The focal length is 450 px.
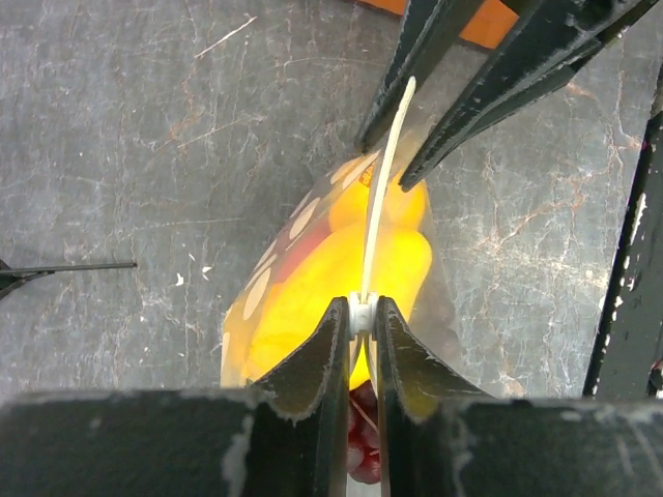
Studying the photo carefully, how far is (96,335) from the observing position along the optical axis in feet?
1.331

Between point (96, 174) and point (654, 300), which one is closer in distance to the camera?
point (654, 300)

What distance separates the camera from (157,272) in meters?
0.406

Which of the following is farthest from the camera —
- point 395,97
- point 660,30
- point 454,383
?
point 660,30

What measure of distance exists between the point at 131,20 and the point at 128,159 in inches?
5.54

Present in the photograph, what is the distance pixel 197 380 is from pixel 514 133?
346 mm

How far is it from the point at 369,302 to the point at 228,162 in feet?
1.015

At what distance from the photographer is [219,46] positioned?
1.408ft

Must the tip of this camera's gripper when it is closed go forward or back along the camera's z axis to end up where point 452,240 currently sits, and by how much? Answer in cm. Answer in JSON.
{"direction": "forward", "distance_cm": 22.5}

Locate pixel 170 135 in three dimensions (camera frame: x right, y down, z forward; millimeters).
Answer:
(-146, -104, 423)

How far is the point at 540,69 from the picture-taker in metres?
0.121

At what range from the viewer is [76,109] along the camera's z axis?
1.443 feet

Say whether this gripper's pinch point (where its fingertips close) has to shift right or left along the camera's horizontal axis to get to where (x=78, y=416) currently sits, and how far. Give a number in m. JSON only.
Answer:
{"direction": "left", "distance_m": 0.029}

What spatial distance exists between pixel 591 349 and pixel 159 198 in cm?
39.3

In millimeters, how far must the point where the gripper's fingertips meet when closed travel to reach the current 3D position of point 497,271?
252

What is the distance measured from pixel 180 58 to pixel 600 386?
0.469 meters

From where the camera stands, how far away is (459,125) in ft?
0.467

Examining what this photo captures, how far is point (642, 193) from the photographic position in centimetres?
35.7

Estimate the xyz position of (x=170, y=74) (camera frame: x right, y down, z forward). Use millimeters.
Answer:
(-150, -164, 432)

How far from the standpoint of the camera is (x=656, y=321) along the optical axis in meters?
0.341

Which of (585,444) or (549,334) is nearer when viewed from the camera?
(585,444)

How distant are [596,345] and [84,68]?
0.526m

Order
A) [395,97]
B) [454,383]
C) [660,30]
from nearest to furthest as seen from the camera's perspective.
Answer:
[454,383], [395,97], [660,30]

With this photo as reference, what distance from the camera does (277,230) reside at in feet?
1.299

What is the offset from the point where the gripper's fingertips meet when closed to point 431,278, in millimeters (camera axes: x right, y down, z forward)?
(74, 6, 224)

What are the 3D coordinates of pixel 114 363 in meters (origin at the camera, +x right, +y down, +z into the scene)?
(-0.186, 0.099, 0.400)

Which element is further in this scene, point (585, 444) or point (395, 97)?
point (395, 97)
